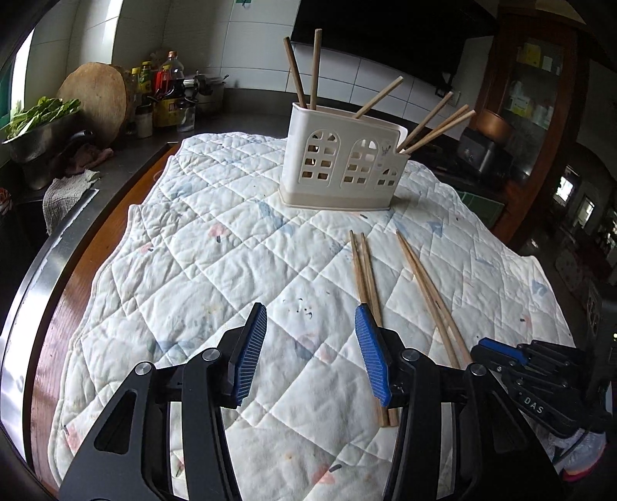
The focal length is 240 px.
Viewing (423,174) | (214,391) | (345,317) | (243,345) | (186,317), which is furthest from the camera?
(423,174)

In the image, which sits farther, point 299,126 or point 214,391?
point 299,126

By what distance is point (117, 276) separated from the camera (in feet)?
0.617

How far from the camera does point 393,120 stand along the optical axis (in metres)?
1.111

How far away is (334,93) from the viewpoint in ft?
3.283

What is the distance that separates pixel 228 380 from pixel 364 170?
1.066 feet

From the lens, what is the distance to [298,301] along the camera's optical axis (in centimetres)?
22.1

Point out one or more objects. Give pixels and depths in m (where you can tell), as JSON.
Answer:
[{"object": "cabinet", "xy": [539, 96]}, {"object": "white quilted mat", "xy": [193, 270], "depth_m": 0.224}, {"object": "cream utensil holder", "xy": [339, 170], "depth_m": 0.318}, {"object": "round wooden board", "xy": [96, 93]}]

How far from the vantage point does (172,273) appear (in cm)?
21.4

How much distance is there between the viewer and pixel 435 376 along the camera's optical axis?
0.206 ft

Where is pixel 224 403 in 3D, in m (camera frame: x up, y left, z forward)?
(-0.051, 0.029, 0.063)

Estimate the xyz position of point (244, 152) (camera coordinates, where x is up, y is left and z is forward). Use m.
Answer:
(0.217, 0.150, 0.488)

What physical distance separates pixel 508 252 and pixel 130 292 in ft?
2.145

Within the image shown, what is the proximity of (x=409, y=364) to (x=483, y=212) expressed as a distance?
1249 mm

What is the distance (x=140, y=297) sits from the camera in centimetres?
18.3

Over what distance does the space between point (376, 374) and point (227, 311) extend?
0.507 feet

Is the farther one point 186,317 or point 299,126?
point 299,126

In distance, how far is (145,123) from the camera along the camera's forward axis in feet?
1.770
